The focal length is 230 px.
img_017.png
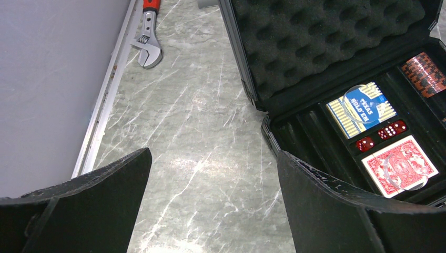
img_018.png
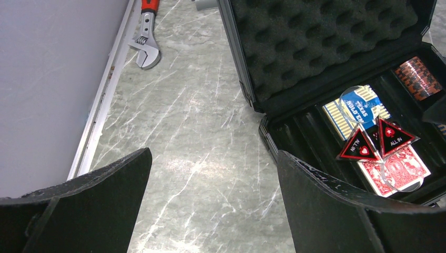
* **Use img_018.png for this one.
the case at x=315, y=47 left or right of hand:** right
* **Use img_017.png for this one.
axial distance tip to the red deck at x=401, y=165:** 9.0 centimetres
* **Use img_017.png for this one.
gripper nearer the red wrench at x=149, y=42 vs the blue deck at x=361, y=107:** the blue deck
